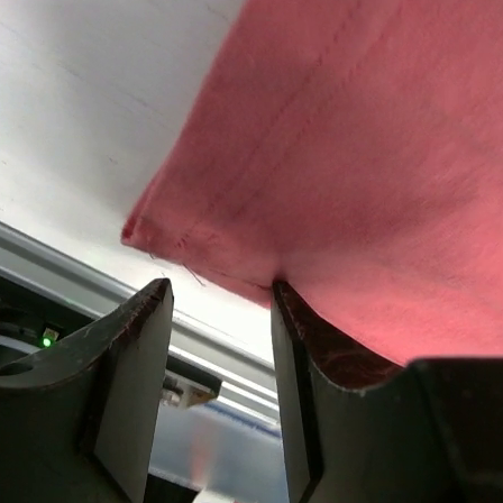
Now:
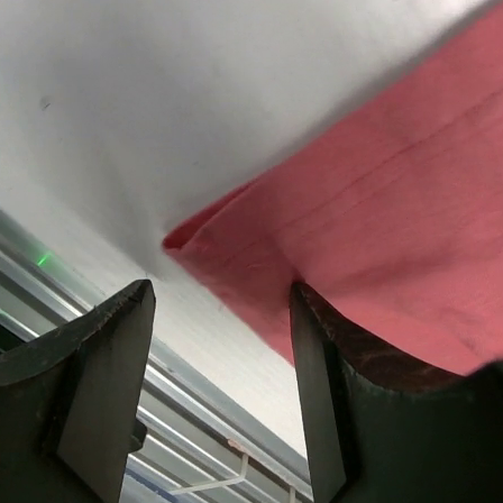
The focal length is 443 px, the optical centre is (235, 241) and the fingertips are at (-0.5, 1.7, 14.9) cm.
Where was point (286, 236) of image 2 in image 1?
[223, 210]
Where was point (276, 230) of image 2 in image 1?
[210, 206]
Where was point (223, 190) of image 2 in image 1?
[148, 176]
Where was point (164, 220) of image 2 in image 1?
[120, 209]
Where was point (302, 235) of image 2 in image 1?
[238, 206]
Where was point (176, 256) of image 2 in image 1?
[132, 246]
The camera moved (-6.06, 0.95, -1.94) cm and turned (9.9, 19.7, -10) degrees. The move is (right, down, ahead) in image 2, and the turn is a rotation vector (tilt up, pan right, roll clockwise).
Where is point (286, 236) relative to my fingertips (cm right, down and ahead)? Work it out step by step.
In image 1: (223, 210)
Lens distortion: small
Without the rotation = (223, 210) rotated by (-9.9, -19.7, 10) degrees = (62, 272)
Shift in x = 62 - 286 = -224 px
Pixels from centre = 62 - 235 = -173 px
Depth = (focal length * move right - pixels from centre * move ahead) / shift = (443 * (-6.06) - (-173) * (-1.94)) / (-224) = (-2684.58 - 335.62) / (-224) = -3020.2 / (-224) = 13.5 cm
Right of the camera = (x - centre x) * depth / focal length = (286 - 235) * 13.5 / 443 = 1.6 cm
Down from the camera = (y - centre y) * depth / focal length = (236 - 241) * 13.5 / 443 = -0.2 cm
From the fingertips = (right, down, depth) - fingertips = (1.6, -0.2, 13.5) - (-0.5, 1.7, 14.9) = (2.1, -1.9, -1.4) cm
Would the fingertips close on that exact spot? no
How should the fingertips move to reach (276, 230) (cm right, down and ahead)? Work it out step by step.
In image 1: (210, 206)
Lens distortion: small
Without the rotation = (210, 206) rotated by (-9.9, -19.7, 10) degrees = (48, 265)
Shift in x = 48 - 276 = -228 px
Pixels from centre = 48 - 235 = -187 px
Depth = (focal length * move right - pixels from centre * move ahead) / shift = (443 * (-6.06) - (-187) * (-1.94)) / (-228) = (-2684.58 - 362.78) / (-228) = -3047.36 / (-228) = 13.4 cm
Right of the camera = (x - centre x) * depth / focal length = (276 - 235) * 13.4 / 443 = 1.2 cm
Down from the camera = (y - centre y) * depth / focal length = (230 - 241) * 13.4 / 443 = -0.3 cm
From the fingertips = (right, down, depth) - fingertips = (1.2, -0.3, 13.4) - (-0.5, 1.7, 14.9) = (1.7, -2.0, -1.5) cm
Would the fingertips close on that exact spot? no
